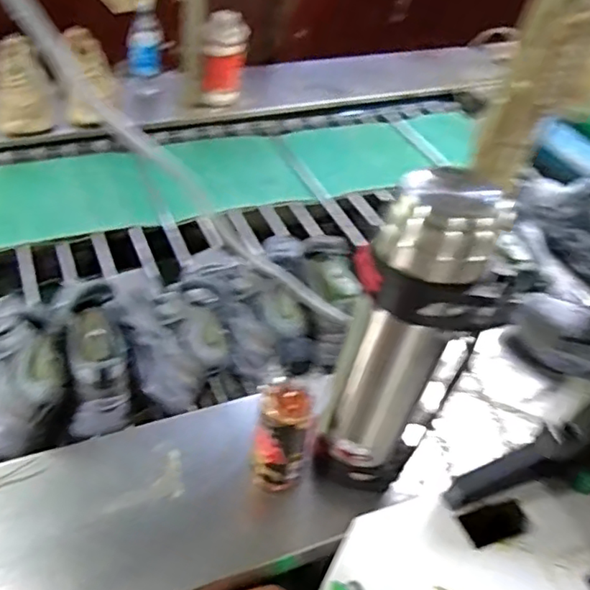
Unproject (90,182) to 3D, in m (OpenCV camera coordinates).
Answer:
(-0.432, -0.231, 1.199)

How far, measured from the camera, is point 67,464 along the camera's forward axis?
677 mm

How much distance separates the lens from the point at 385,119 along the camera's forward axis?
1.568 m

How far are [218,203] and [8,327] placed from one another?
630 millimetres

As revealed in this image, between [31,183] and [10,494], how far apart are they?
2.417 feet

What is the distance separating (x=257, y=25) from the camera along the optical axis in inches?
62.11

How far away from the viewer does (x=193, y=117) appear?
1409mm

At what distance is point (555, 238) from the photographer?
1231 mm

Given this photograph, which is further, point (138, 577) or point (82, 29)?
point (82, 29)

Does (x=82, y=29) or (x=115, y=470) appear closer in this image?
(x=115, y=470)

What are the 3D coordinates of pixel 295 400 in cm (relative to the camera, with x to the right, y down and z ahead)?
(-0.1, 11.7, 61.4)

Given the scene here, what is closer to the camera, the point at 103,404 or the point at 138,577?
the point at 138,577

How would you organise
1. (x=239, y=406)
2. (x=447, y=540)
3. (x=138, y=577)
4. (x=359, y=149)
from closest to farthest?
(x=447, y=540) < (x=138, y=577) < (x=239, y=406) < (x=359, y=149)

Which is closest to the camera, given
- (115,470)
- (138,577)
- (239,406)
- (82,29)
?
(138,577)

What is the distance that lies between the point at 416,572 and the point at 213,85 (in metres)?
1.182

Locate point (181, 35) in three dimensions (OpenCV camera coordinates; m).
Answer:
(-0.261, -0.570, 1.343)

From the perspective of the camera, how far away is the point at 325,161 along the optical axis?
1.448 meters

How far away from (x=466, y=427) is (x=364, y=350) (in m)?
0.251

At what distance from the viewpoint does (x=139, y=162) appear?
1288 mm

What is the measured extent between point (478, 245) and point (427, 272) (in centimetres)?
4.8

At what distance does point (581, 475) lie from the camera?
23.23 inches

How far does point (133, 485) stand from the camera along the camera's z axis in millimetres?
675

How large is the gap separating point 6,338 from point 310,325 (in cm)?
44.0
